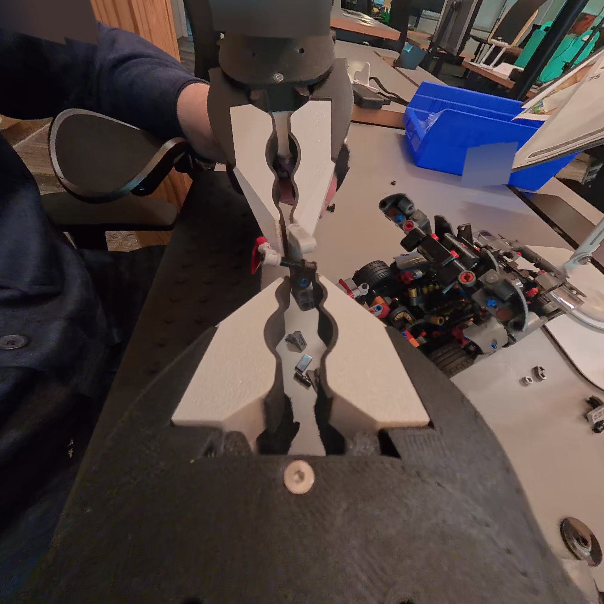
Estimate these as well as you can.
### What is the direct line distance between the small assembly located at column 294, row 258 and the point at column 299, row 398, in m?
roughly 0.120 m

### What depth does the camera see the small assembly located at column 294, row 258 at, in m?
roughly 0.140 m

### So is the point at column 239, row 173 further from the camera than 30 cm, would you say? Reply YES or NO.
NO

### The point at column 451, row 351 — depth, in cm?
roughly 20.2 cm

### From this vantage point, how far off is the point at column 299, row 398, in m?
roughly 0.204 m

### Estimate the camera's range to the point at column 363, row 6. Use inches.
roughly 152.2 in

